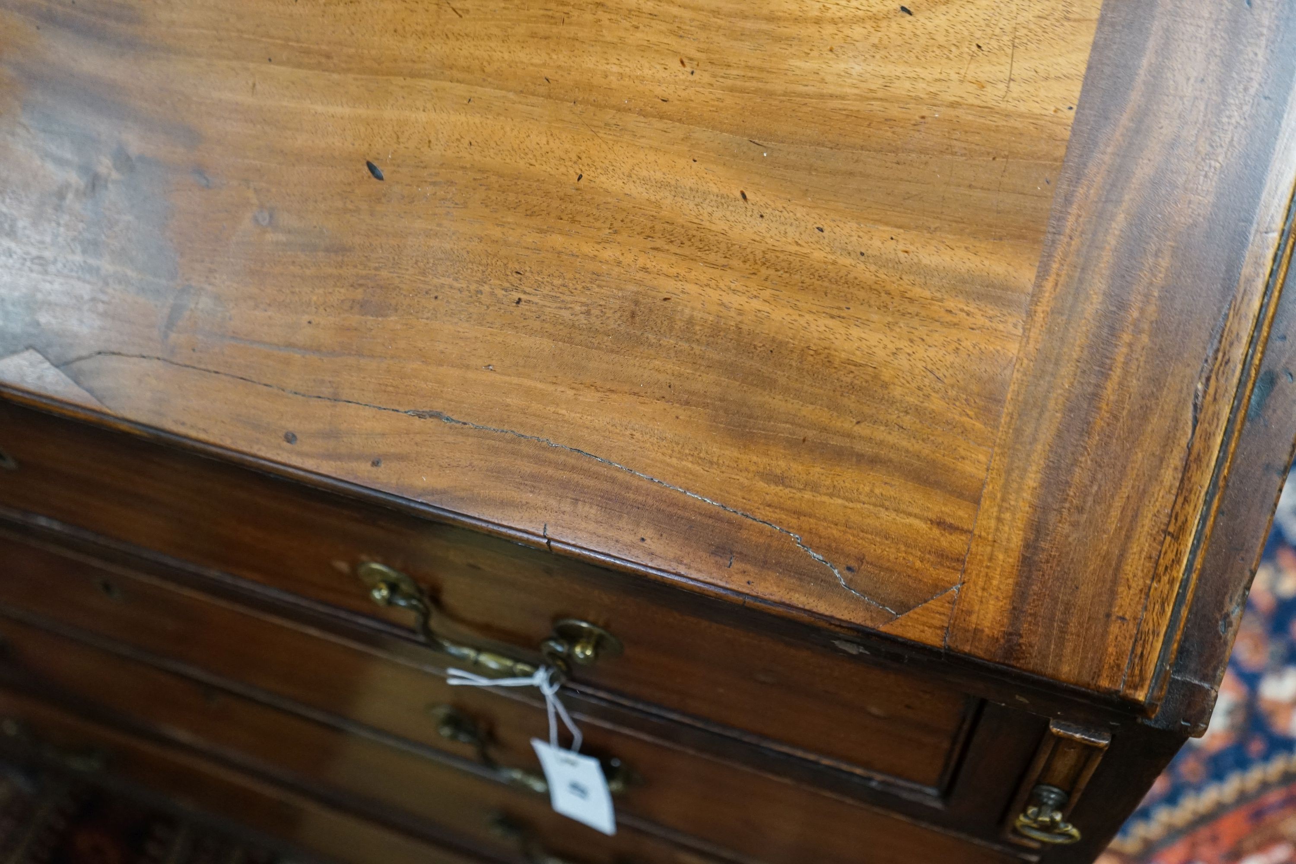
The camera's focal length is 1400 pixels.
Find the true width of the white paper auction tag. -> 2.7cm
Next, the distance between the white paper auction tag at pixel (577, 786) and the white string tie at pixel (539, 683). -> 7.8cm
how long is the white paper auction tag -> 5.2cm
